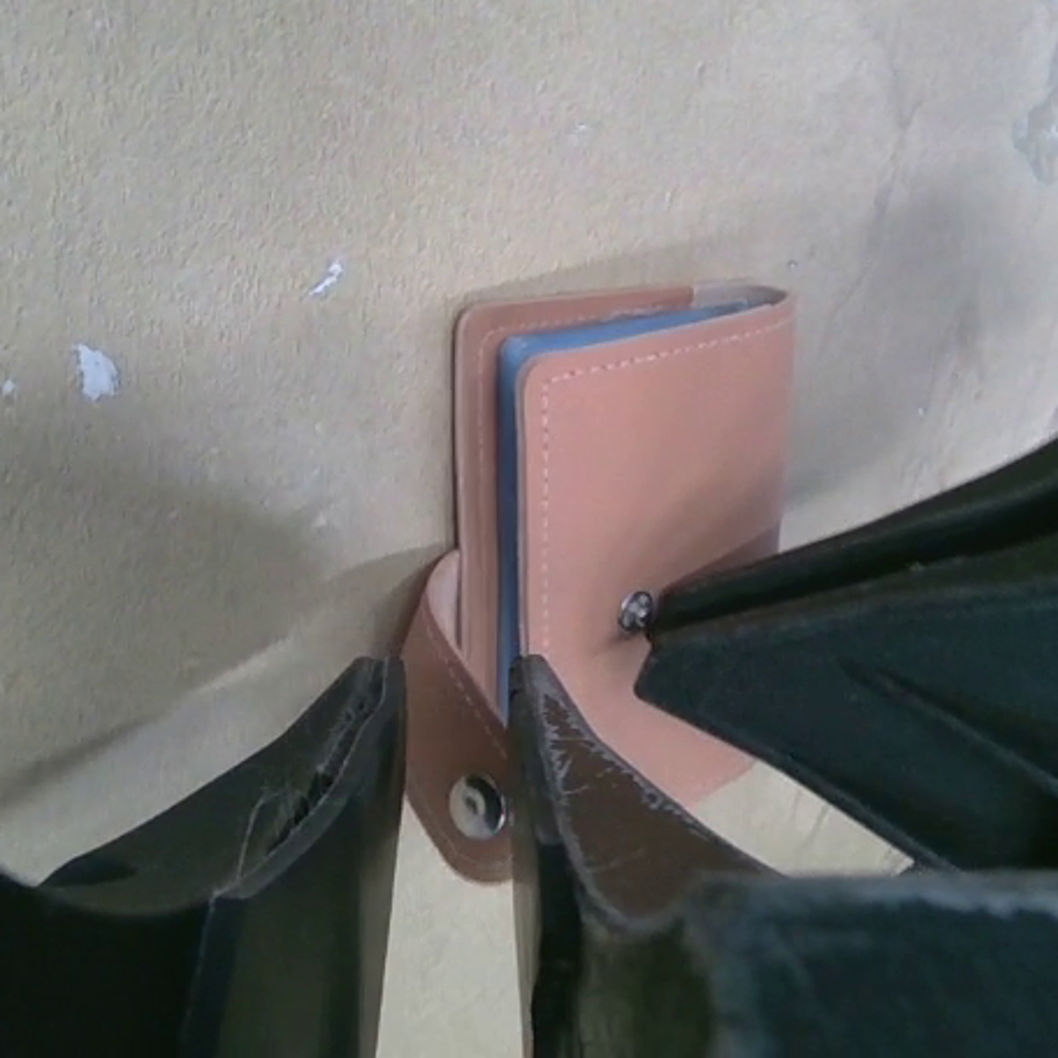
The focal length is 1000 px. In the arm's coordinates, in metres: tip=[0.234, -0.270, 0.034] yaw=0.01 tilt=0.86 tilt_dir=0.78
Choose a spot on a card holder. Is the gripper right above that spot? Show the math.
Card holder: pixel (625, 386)
Where the gripper would land: (355, 624)
Error right in the image ≈ 0.046 m
Error up in the image ≈ 0.039 m
Image right, in the arm's axes = (cos(yaw), sin(yaw)) = (cos(0.01), sin(0.01)) = (1.000, 0.010)
Image up, in the arm's axes = (-sin(yaw), cos(yaw)) = (-0.010, 1.000)
Move = error right × image right + error up × image up = 0.046 × (1.000, 0.010) + 0.039 × (-0.010, 1.000) = (0.046, 0.039) m
Target = tip + move = (0.234, -0.270) + (0.046, 0.039) = (0.280, -0.231) m
Length of the move = √(0.046² + 0.039²) = 0.060 m
Lined up (within 0.02 m)? 0.060 ≥ 0.02, so no
